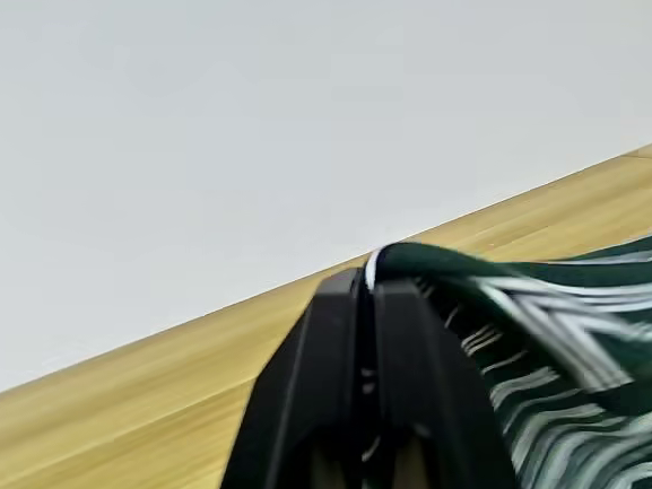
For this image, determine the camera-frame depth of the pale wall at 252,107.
It's about 56.3cm away.
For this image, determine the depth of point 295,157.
It's about 60.1cm away.
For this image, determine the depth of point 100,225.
It's about 57.4cm away.
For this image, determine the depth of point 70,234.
It's about 56.9cm away.
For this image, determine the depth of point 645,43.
It's about 67.0cm away.
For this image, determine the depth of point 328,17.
It's about 54.1cm away.
